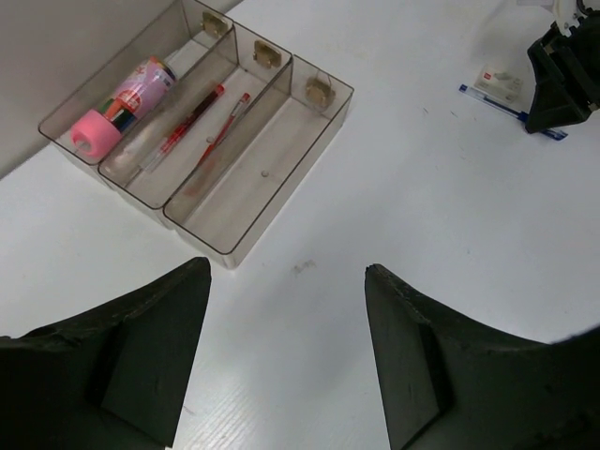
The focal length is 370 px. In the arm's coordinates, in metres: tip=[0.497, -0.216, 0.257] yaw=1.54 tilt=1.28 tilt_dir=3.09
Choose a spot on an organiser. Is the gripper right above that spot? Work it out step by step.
Organiser: at (216, 159)
Where the gripper would land: (279, 335)
Offset right in the picture ~ -0.070 m
Offset up in the picture ~ 0.170 m
Picture right, in the arm's axes = (cos(yaw), sin(yaw)) = (cos(1.54), sin(1.54)) = (0.031, 1.000)
Picture up, in the arm's axes = (-sin(yaw), cos(yaw)) = (-1.000, 0.031)
Move = offset right * picture right + offset up * picture up = -0.070 * (0.031, 1.000) + 0.170 * (-1.000, 0.031) = (-0.172, -0.065) m
Goal = tip + move = (0.497, -0.216) + (-0.172, -0.065) = (0.325, -0.281) m
Distance to move = sqrt((-0.172)**2 + (-0.065)**2) = 0.184 m
Lined up (within 0.02 m)? 0.184 >= 0.02, so no
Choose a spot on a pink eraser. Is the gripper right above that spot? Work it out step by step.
Pink eraser: at (95, 136)
Where the gripper would land: (279, 335)
Offset right in the picture ~ -0.198 m
Offset up in the picture ~ 0.192 m
Picture right, in the arm's axes = (cos(yaw), sin(yaw)) = (cos(1.54), sin(1.54)) = (0.031, 1.000)
Picture up, in the arm's axes = (-sin(yaw), cos(yaw)) = (-1.000, 0.031)
Move = offset right * picture right + offset up * picture up = -0.198 * (0.031, 1.000) + 0.192 * (-1.000, 0.031) = (-0.198, -0.192) m
Goal = tip + move = (0.497, -0.216) + (-0.198, -0.192) = (0.299, -0.408) m
Distance to move = sqrt((-0.198)**2 + (-0.192)**2) = 0.276 m
Lined up (within 0.02 m)? 0.276 >= 0.02, so no
